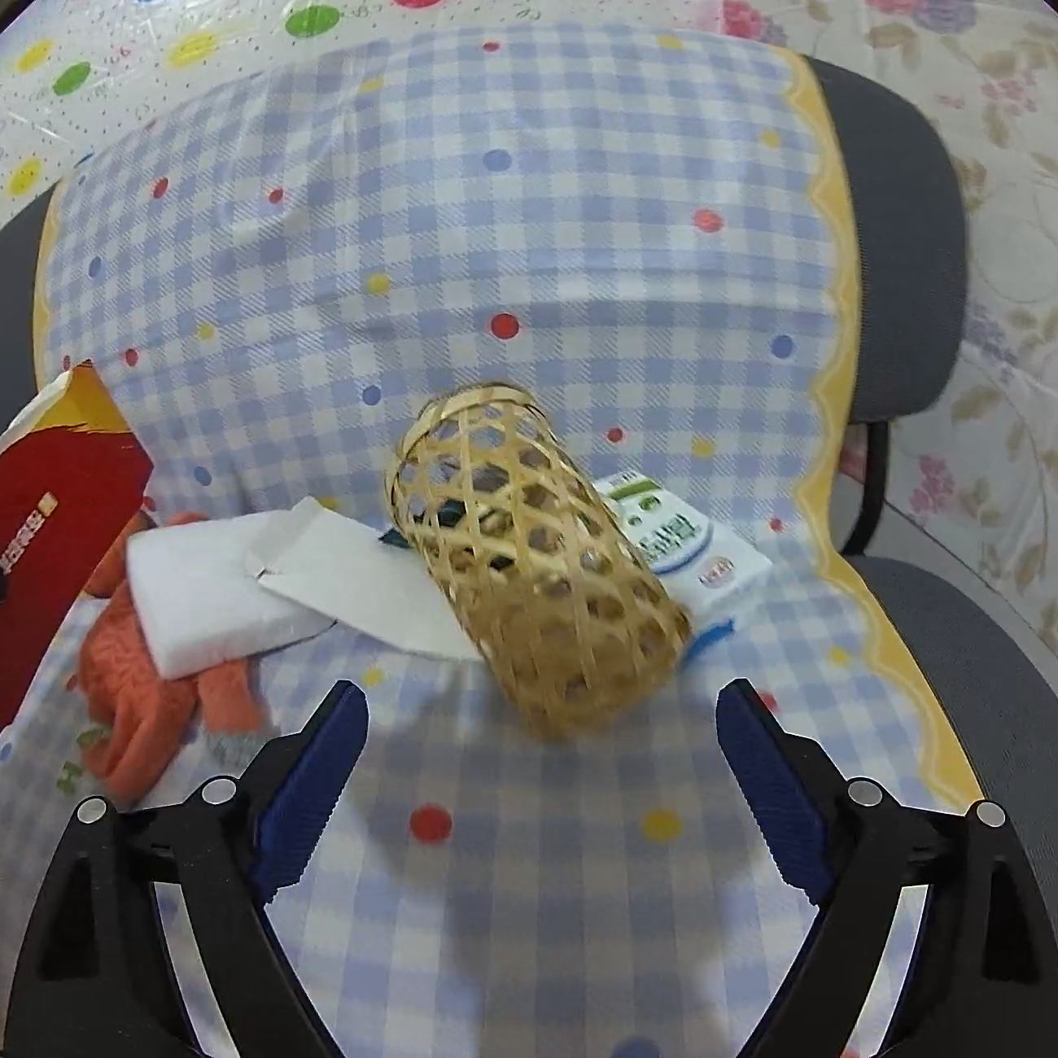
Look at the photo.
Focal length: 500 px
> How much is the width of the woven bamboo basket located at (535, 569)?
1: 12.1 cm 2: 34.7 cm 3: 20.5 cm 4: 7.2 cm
4: 7.2 cm
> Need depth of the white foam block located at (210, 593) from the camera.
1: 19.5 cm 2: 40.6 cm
1: 19.5 cm
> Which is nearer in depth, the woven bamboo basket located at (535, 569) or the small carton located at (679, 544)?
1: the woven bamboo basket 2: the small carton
1: the woven bamboo basket
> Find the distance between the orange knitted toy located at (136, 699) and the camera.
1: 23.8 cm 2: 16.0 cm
2: 16.0 cm
